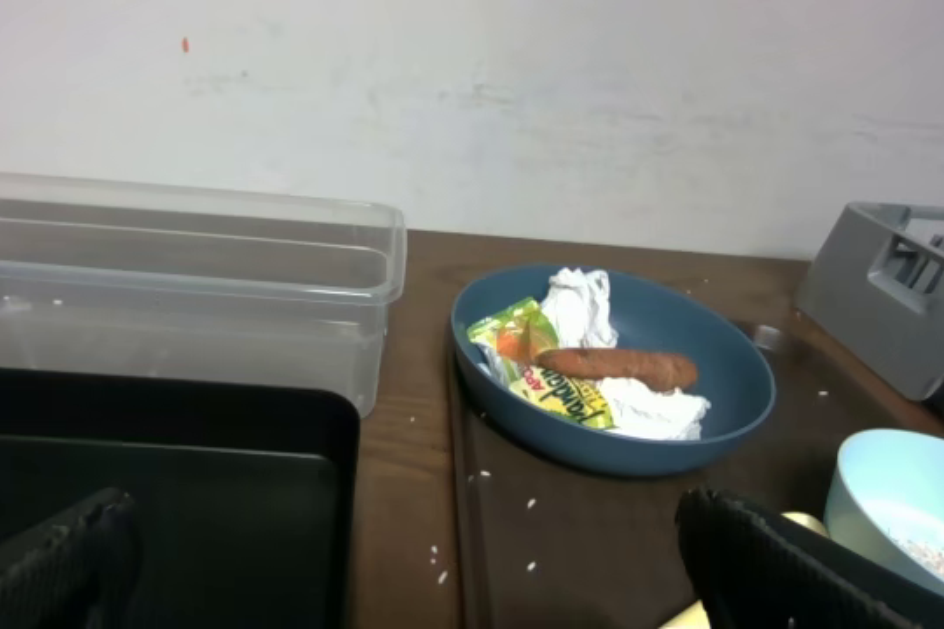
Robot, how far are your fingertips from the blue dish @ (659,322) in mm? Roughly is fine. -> My estimate: 380 millimeters.
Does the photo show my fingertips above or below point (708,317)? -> The fingertips appear below point (708,317) in the photo.
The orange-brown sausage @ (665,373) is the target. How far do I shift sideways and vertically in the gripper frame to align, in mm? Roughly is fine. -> It's 170 millimeters to the right and 126 millimeters down.
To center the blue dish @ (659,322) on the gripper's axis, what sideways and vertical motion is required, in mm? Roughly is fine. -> The alignment correction needed for the blue dish @ (659,322) in the gripper's frame is 189 millimeters to the right and 119 millimeters down.
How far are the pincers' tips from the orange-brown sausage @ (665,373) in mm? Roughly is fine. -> Looks like 326 millimeters.
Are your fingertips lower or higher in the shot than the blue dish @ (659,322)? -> The fingertips are lower in the shot.
